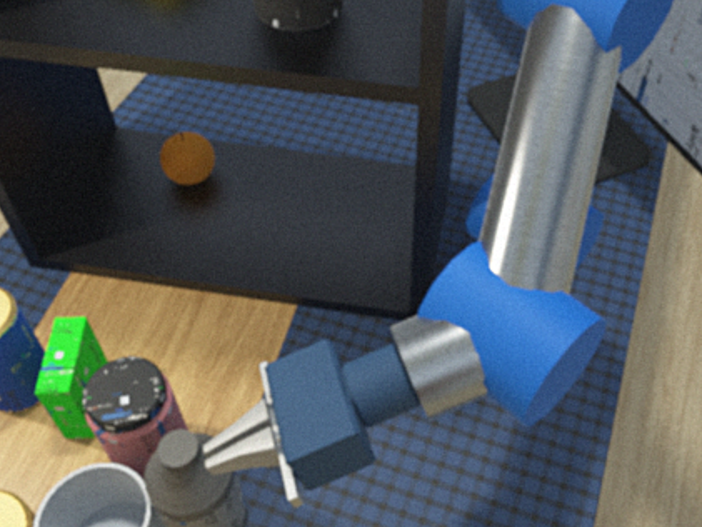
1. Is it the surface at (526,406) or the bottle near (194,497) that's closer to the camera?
the surface at (526,406)
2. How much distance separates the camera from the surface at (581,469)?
743mm
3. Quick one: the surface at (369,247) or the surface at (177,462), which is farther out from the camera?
the surface at (369,247)
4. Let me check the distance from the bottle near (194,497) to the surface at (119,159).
504mm
